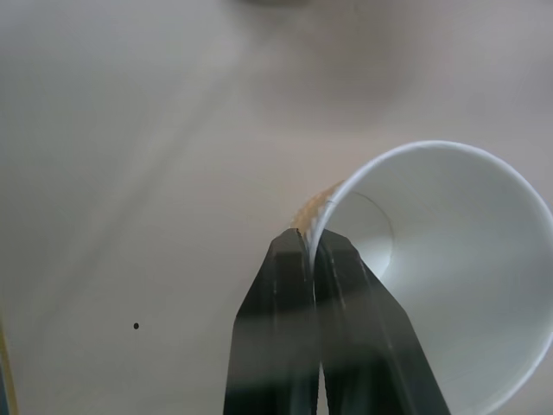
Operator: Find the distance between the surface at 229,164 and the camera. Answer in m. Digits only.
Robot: 0.153
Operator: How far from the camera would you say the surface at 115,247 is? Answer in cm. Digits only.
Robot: 14.6
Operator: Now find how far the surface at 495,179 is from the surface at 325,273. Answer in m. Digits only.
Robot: 0.052
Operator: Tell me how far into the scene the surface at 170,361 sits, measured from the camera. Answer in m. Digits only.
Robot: 0.153
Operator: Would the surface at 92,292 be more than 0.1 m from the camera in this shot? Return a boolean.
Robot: True
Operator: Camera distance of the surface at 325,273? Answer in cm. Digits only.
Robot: 7.3
